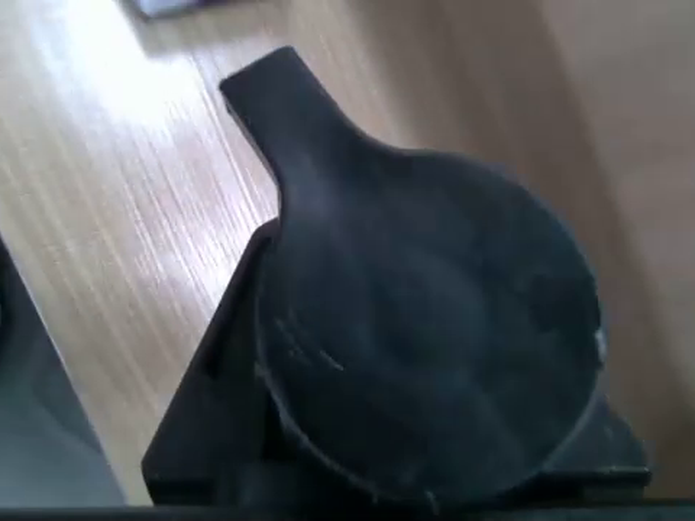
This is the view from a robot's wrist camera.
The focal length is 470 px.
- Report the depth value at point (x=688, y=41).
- Around 14.9 inches.
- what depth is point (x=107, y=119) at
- Around 10.4 inches.
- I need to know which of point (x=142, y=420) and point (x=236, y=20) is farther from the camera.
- Point (x=236, y=20).
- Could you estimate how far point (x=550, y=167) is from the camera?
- Around 16.7 inches.
